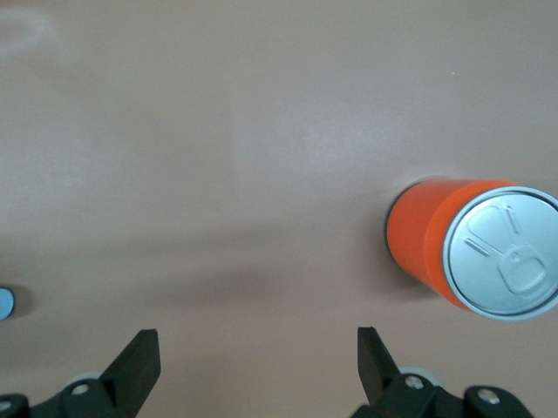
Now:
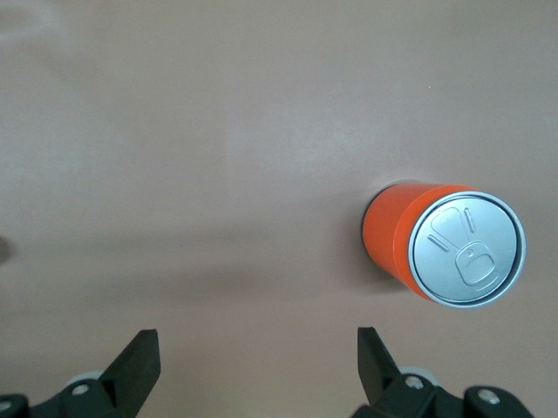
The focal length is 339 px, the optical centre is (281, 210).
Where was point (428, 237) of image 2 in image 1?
[464, 240]
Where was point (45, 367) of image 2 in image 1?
[59, 390]
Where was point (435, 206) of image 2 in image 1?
[472, 205]
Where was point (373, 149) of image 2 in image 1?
[394, 145]
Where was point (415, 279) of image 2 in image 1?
[451, 288]
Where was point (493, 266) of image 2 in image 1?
[543, 271]
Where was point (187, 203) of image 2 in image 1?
[196, 213]
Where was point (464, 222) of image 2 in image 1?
[506, 222]
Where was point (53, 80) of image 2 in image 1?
[52, 92]
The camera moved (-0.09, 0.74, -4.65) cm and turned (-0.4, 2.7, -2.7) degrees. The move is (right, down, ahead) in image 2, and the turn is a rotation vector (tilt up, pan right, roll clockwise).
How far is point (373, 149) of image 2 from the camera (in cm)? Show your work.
Match in image 1: (394, 145)
Lens distortion: small
Without the rotation = (394, 145) rotated by (0.4, -2.7, 2.7) degrees = (380, 148)
Parallax in x = 380 - 373 = 7 px, too small to triangulate
Depth: about 64.7 cm
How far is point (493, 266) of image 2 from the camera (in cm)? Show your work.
Match in image 1: (543, 271)
Lens distortion: small
Without the rotation = (543, 271) rotated by (0.4, -2.7, 2.7) degrees = (515, 278)
Parallax in x = 515 - 493 = 22 px
Pixels from centre = 515 - 281 = 234 px
Depth = (focal length * move right - pixels from centre * move ahead) / parallax = (339 * (-0.09) - 234 * (-4.65)) / 22 = (-30.51 - (-1088.1)) / 22 = 1057.59 / 22 = 48.1 cm
